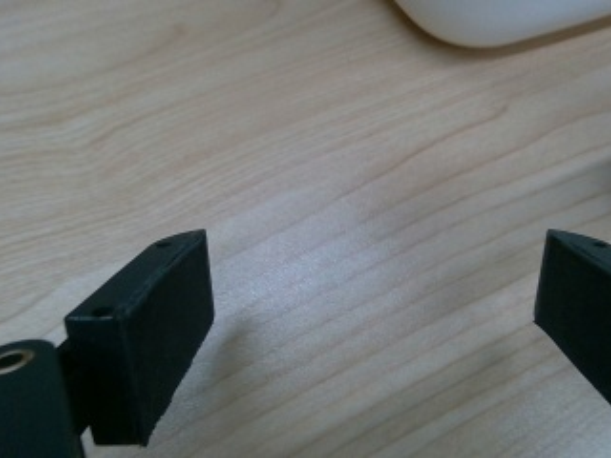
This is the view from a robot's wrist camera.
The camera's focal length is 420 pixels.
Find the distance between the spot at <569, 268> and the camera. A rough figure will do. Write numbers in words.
Eight centimetres.
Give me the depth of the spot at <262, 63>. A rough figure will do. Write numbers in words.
Sixteen centimetres.
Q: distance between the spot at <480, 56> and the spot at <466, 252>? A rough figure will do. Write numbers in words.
Nine centimetres.
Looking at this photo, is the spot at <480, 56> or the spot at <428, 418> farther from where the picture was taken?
The spot at <480, 56>.
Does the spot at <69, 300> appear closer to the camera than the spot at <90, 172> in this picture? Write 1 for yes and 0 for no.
1
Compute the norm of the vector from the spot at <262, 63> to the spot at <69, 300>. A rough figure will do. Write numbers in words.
Eleven centimetres.
